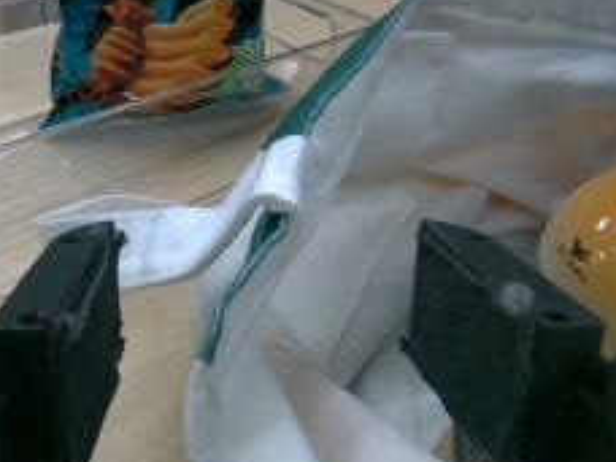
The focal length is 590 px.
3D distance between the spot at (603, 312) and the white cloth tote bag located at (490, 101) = 6.6 inches
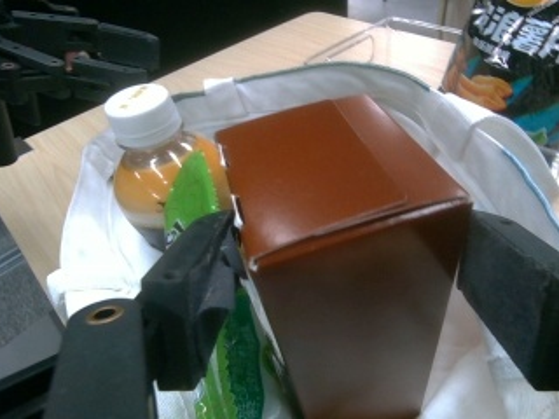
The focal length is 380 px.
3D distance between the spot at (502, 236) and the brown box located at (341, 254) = 1.4 inches
